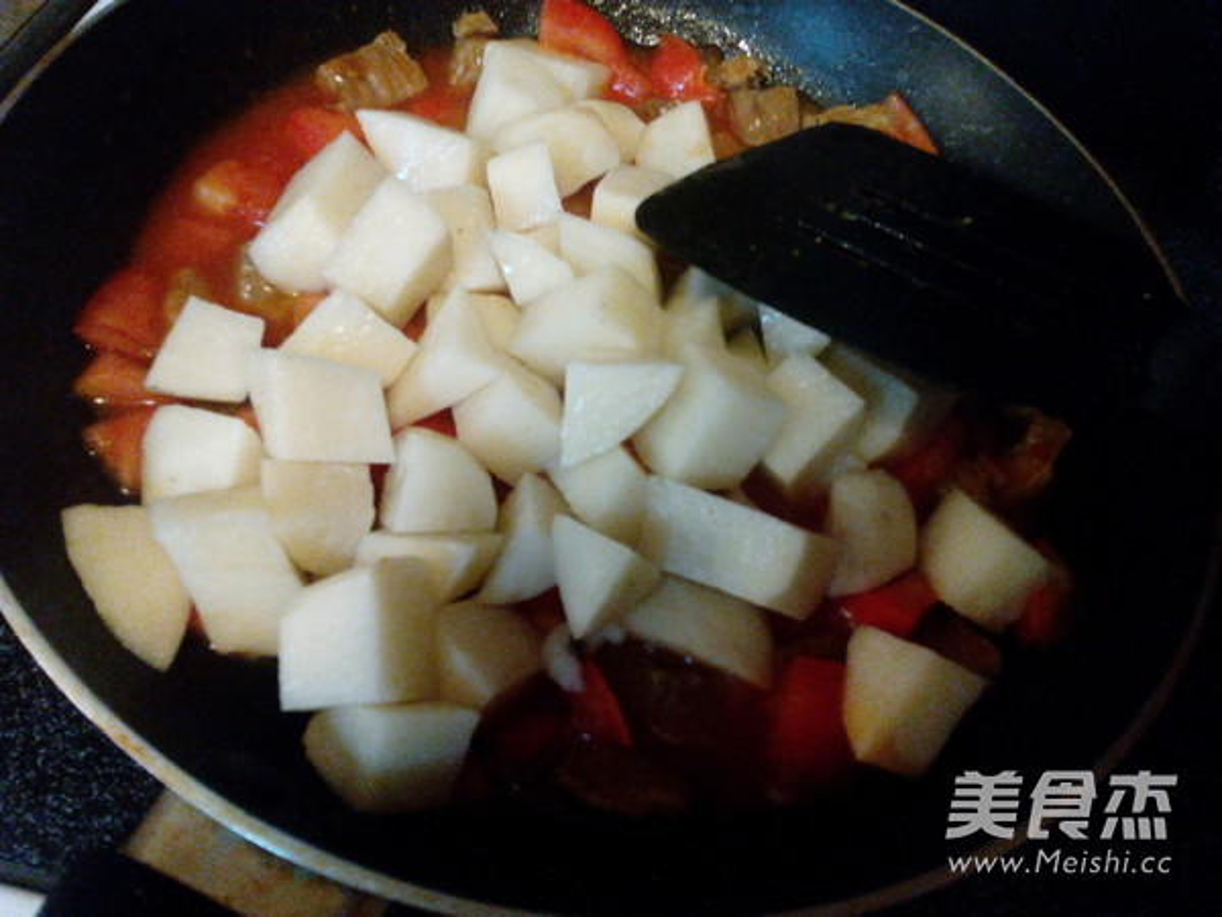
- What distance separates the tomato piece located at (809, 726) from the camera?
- 26.4cm.
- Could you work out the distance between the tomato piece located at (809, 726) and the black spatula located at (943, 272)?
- 10.1cm.
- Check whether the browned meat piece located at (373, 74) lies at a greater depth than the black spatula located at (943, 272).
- Yes.
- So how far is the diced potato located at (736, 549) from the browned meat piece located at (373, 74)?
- 16.9cm.
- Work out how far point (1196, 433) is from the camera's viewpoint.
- 26.6cm.
